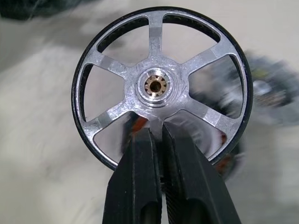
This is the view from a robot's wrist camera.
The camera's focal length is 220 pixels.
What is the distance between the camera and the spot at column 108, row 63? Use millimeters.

It's about 102 millimeters away.

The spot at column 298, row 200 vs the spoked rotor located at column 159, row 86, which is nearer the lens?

That's the spoked rotor located at column 159, row 86.

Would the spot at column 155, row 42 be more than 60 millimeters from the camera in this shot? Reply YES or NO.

YES

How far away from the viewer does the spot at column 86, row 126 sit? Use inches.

About 3.9 inches from the camera.

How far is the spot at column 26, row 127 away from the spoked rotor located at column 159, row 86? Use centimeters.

Estimated: 19.7 centimeters.

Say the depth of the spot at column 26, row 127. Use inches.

The camera is 9.3 inches from the spot at column 26, row 127.

